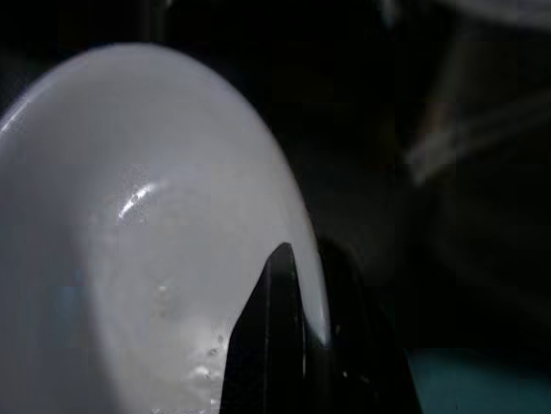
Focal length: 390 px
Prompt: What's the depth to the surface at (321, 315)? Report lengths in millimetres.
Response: 73 millimetres

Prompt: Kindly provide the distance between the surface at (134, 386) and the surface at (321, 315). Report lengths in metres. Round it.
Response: 0.10 metres

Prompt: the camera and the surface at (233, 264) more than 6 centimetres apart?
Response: yep

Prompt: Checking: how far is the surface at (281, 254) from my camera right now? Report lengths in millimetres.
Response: 83 millimetres

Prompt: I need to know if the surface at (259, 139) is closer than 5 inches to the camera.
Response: yep

